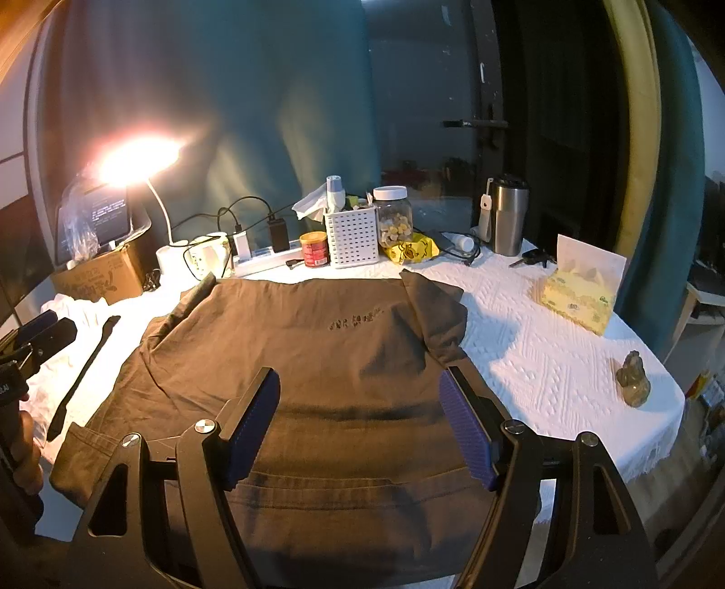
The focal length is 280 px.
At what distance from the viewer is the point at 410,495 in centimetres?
19.7

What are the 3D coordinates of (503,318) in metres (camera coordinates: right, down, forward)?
(0.223, 0.036, 0.396)

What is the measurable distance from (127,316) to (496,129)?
0.998 m

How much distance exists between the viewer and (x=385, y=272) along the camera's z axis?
1.832ft

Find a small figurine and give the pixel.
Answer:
(632, 378)

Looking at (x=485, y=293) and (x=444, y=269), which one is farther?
(x=444, y=269)

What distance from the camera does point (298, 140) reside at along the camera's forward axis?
0.512 meters

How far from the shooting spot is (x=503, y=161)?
628 millimetres

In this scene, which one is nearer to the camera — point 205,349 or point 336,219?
point 205,349

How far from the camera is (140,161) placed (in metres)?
0.383

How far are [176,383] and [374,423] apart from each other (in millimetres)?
276

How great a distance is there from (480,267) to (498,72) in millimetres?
555

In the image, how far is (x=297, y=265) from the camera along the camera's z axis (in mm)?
618

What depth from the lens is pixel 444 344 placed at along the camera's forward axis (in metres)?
0.339

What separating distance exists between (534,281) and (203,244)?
714mm

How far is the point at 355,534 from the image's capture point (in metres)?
0.168

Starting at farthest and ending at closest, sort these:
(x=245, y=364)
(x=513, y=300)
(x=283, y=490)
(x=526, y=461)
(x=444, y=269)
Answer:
1. (x=444, y=269)
2. (x=513, y=300)
3. (x=245, y=364)
4. (x=283, y=490)
5. (x=526, y=461)

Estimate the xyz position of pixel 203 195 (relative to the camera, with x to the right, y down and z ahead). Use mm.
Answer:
(-375, -239, 564)
